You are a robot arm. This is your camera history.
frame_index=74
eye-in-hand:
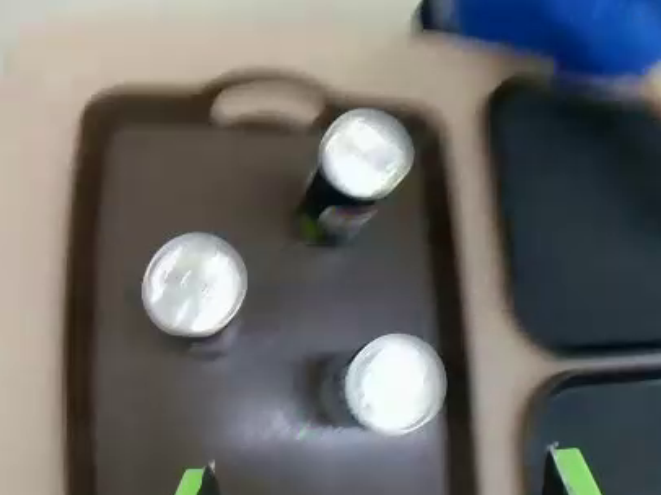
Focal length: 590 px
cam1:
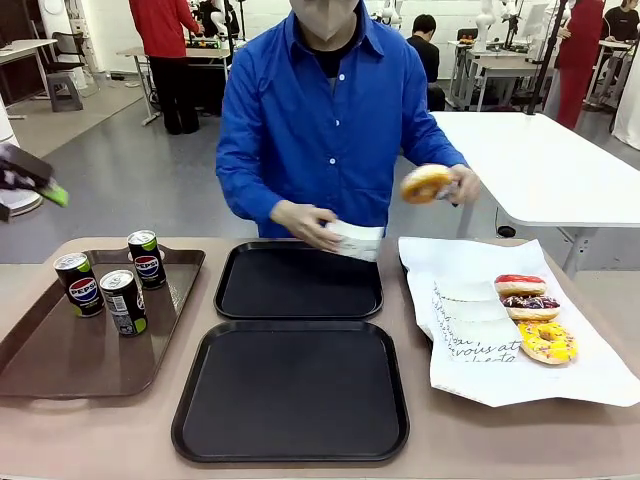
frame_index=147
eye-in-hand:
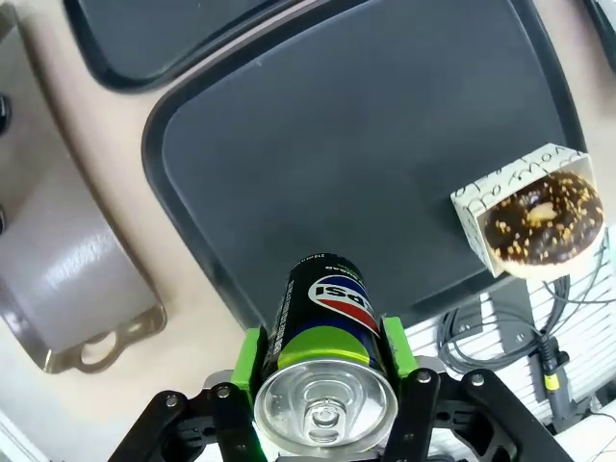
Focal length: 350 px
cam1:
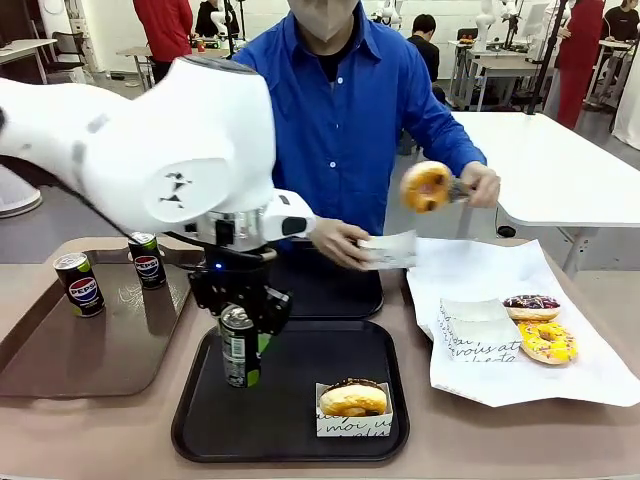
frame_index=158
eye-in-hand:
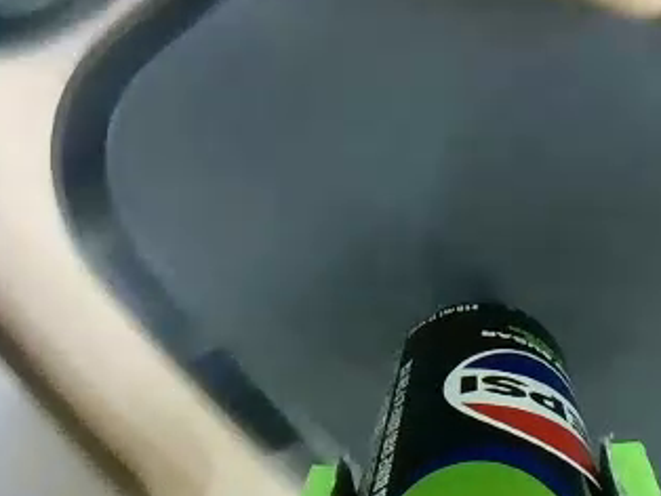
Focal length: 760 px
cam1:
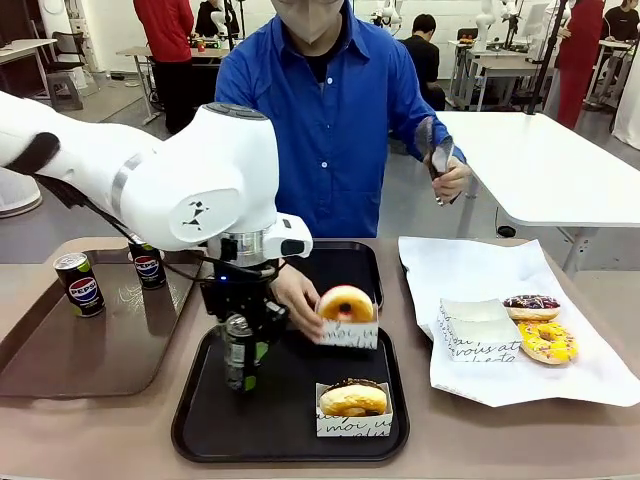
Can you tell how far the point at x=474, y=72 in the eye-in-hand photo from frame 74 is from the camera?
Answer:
around 20.7 inches
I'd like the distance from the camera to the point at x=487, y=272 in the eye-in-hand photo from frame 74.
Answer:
around 18.3 inches
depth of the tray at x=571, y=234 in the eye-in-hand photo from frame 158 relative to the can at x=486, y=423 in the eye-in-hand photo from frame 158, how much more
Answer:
around 2.8 inches
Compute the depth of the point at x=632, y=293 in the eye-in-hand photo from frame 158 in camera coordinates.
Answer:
around 8.7 inches
